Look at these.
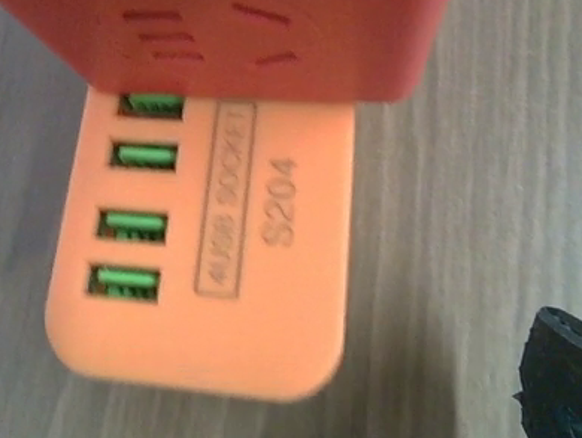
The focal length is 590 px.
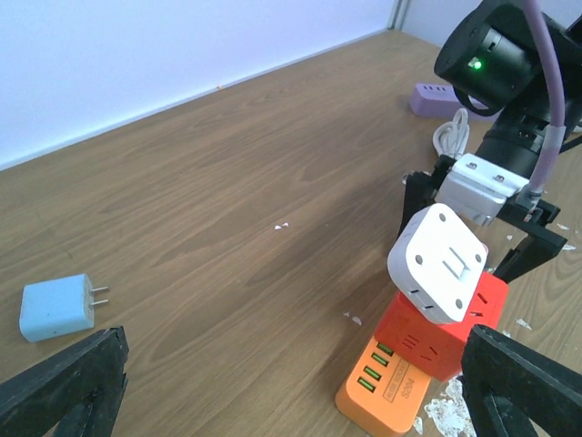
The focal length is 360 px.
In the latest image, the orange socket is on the right.
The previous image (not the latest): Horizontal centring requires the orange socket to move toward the right.
